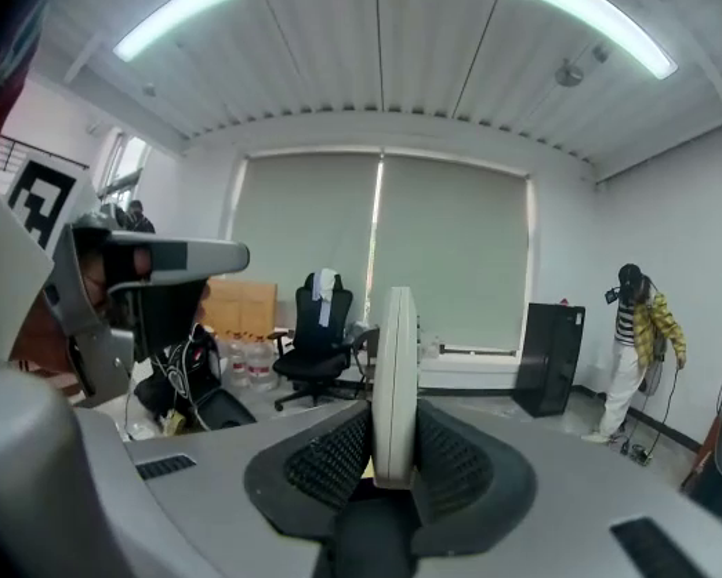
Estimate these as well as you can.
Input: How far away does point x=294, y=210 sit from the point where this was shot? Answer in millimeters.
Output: Close to 2548 mm.
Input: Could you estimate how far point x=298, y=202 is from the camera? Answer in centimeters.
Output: I'd say 254.1 cm.
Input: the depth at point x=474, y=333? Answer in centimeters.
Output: The depth is 222.2 cm.
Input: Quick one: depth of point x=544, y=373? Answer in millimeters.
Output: Roughly 1471 mm.
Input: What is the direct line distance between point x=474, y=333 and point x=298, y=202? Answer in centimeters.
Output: roughly 270.7 cm
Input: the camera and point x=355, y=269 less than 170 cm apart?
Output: no
